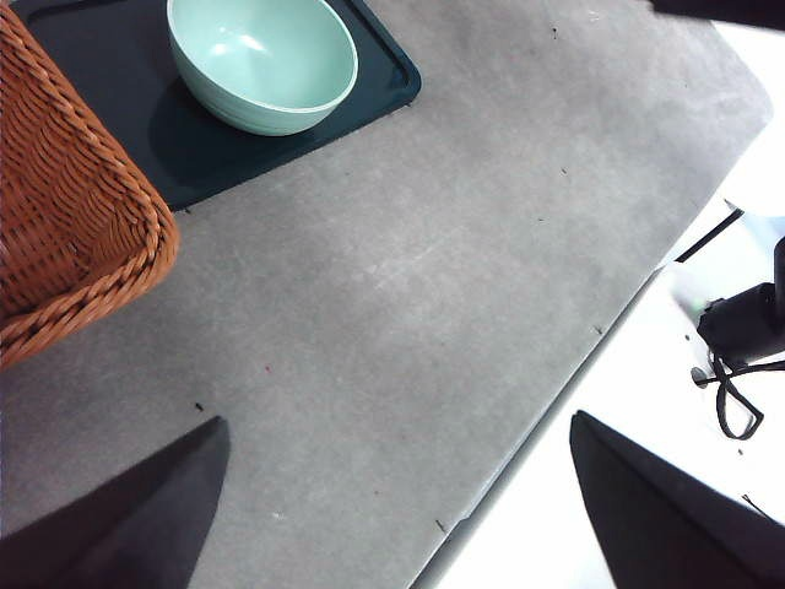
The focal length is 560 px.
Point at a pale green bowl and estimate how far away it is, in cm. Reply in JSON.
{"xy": [268, 64], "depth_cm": 40.6}
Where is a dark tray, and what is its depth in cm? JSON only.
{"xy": [107, 43], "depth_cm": 36.6}
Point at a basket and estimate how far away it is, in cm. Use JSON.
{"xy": [88, 233], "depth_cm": 29.2}
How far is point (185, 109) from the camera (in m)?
0.37
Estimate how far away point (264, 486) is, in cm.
30.5
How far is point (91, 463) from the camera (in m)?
0.27
